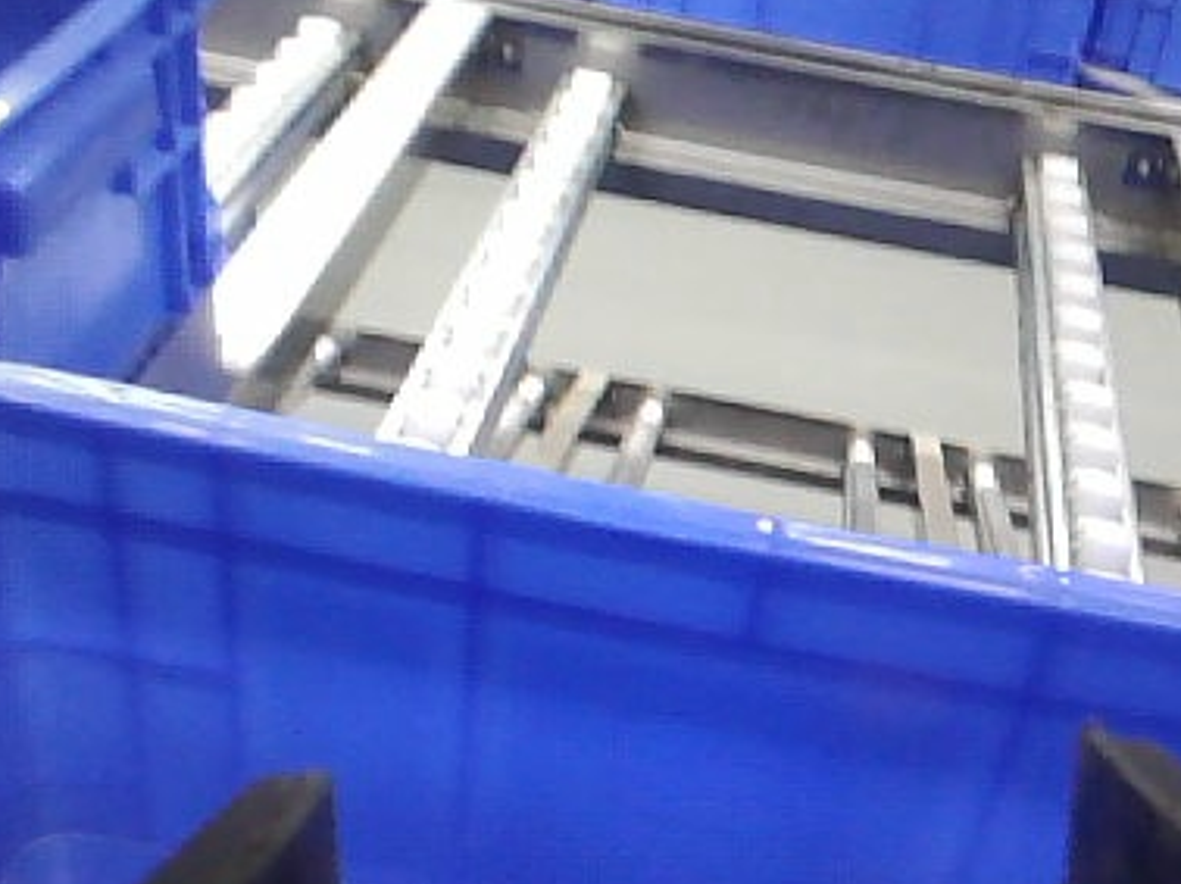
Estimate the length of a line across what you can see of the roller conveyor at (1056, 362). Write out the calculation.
Real span ≈ 4.1 cm
Edges: (1026, 366), (1107, 356)
Span in pixels = sqrt((1107 - 1026)^2 + (366 - 356)^2) = 82 px
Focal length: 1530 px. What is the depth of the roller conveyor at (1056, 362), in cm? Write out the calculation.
Distance from the camera = focal length * real span / span in pixels = 1530 * 4.1 / 82 = 76.5 cm
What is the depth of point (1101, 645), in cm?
36.8
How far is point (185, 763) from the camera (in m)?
0.44
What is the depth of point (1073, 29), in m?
1.35
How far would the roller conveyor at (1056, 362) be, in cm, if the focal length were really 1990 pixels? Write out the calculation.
Distance from the camera = focal length * real span / span in pixels = 1990 * 4.1 / 82 = 99.5 cm
